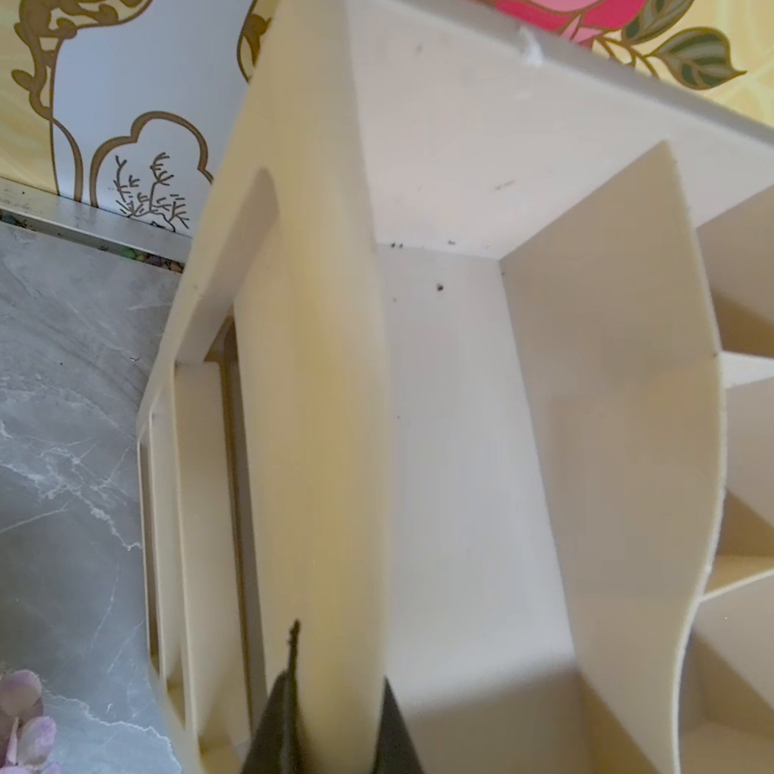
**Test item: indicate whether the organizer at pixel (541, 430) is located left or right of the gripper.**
right

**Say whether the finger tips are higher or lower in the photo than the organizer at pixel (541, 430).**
lower

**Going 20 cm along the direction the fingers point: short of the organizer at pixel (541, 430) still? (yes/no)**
no

